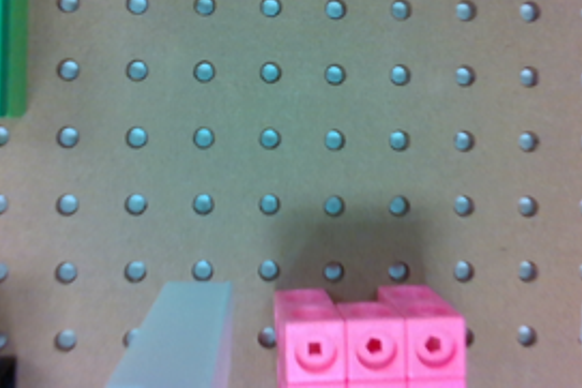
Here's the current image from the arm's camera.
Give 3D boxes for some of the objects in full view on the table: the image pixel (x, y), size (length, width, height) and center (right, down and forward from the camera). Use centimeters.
1. pink plastic block: [284, 296], [1.9, 0.3, 1.9], [0.3, 3.8, 24.8] cm

